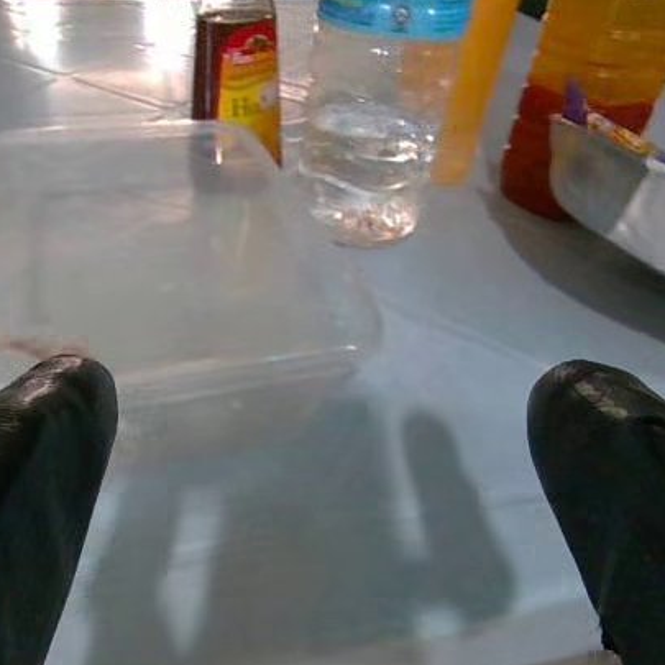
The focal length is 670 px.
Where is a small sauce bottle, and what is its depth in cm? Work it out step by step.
Location: (237, 61)
Edge pixels: (194, 64), (276, 64)
Apparent size = 276 - 194 = 82 px
Real size ≈ 4.0 cm
Distance from the camera = focal length * real size / apparent size = 670 * 4.0 / 82 = 32.7 cm
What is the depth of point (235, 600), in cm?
17.4
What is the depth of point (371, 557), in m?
0.187
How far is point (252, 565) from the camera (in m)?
0.182
